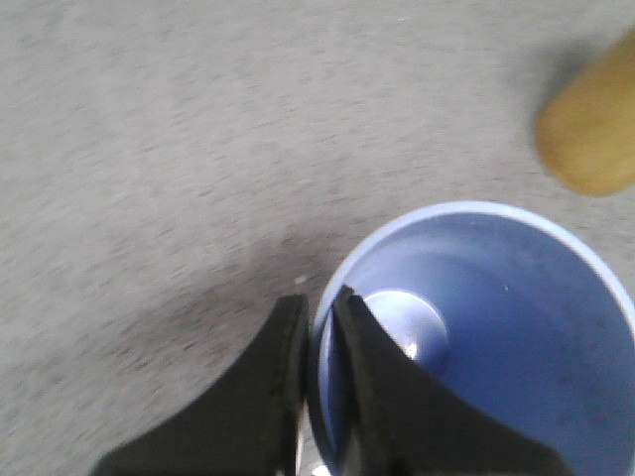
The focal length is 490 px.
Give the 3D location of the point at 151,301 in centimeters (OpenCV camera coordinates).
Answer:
(-9.3, 4.8, 27.1)

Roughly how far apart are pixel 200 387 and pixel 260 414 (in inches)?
8.22

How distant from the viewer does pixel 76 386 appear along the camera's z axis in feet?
0.829

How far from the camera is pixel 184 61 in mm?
324

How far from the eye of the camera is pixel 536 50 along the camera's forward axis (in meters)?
0.365

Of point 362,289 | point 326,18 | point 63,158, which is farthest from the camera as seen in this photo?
point 326,18

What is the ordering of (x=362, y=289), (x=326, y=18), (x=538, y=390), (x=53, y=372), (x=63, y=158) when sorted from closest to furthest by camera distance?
(x=538, y=390), (x=362, y=289), (x=53, y=372), (x=63, y=158), (x=326, y=18)

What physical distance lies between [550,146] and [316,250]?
16.7 cm

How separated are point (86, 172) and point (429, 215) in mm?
237

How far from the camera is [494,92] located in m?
0.347

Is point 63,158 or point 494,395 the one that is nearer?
point 494,395

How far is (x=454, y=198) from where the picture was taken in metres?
0.316

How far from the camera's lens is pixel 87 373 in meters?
0.255

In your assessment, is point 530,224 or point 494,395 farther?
point 494,395

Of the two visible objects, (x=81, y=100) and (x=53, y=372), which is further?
(x=81, y=100)

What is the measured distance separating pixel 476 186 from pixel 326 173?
0.099 metres

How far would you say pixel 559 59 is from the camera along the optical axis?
364 mm

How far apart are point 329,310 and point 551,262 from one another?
0.061m

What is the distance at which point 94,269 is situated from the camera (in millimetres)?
273

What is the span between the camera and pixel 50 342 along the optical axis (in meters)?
0.258

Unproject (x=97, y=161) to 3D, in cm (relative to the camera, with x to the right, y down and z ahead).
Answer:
(-13.2, -3.3, 29.4)

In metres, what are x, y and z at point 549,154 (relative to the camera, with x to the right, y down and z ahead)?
(0.150, -0.040, 0.320)

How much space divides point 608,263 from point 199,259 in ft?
0.841
